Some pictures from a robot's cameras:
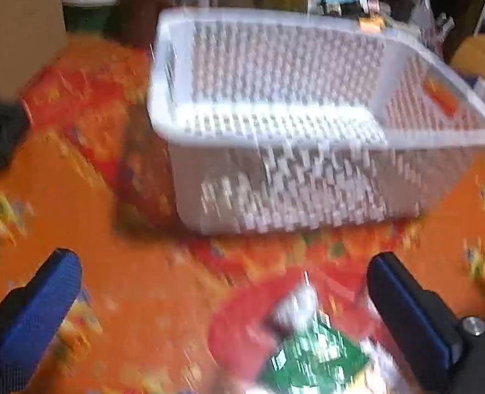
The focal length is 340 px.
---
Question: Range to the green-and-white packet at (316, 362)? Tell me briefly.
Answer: Estimated at 0.242 m.

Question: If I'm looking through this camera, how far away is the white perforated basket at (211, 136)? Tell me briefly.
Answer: Approximately 0.213 m.

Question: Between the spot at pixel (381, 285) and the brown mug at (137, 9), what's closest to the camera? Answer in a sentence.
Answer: The spot at pixel (381, 285) is closest.

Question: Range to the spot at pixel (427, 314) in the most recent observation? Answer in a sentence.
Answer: It's roughly 0.078 m from the lens.

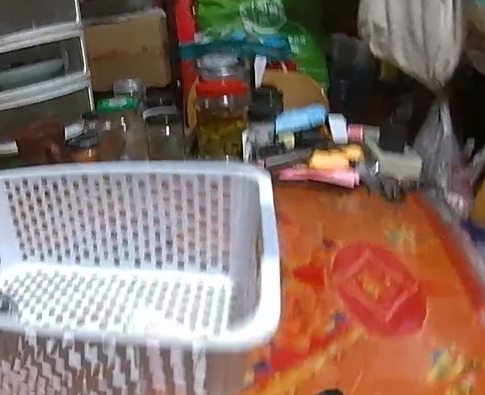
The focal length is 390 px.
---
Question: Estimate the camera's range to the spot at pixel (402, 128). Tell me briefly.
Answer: 0.711 m from the camera.

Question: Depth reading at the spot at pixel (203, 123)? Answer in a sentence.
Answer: It's 0.677 m away.

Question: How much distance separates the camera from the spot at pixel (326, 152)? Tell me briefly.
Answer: 0.671 m or so.

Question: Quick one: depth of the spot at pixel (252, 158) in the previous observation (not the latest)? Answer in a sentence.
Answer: That's 0.234 m.

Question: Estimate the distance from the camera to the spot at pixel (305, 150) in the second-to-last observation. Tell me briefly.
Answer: About 0.233 m from the camera.

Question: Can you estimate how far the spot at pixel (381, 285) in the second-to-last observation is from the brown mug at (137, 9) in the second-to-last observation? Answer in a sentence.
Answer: It's about 0.587 m.

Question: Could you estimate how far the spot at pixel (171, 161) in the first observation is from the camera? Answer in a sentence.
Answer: It's 0.235 m away.

